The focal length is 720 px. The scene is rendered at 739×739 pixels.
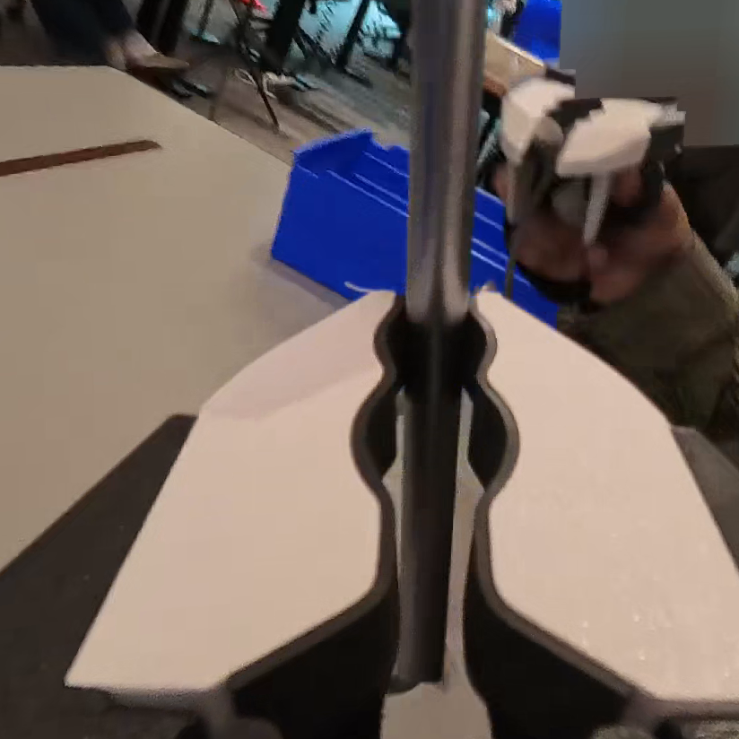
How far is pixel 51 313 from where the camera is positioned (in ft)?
1.592

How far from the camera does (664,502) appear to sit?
0.263ft

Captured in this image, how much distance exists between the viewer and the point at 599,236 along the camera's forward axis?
37.5 centimetres

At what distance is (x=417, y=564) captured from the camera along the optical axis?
0.138m

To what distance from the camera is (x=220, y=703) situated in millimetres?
64

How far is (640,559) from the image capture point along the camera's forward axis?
0.074 metres
